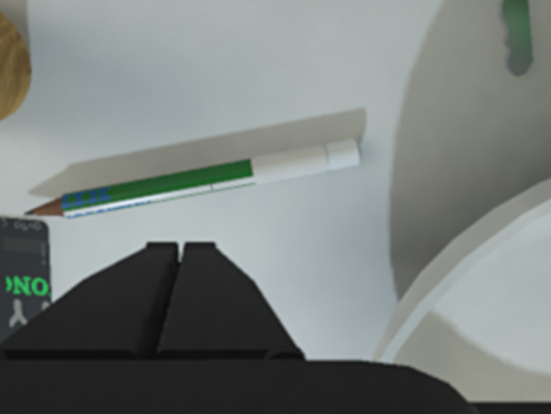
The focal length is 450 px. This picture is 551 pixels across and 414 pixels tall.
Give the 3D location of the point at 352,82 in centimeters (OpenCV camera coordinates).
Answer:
(2.2, -3.7, 13.5)

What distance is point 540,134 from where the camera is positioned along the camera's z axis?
0.15 metres

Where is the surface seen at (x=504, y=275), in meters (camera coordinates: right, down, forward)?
(0.077, 0.023, 0.164)

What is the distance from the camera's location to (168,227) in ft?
0.48

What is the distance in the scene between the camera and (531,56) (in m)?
0.14

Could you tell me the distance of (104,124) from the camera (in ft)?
0.43

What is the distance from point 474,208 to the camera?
157 mm

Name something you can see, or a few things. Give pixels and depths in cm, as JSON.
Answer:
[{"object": "pen", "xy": [203, 180], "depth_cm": 13.4}]

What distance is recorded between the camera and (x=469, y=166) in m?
0.15

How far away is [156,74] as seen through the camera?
5.02 inches

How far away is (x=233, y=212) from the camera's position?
148mm
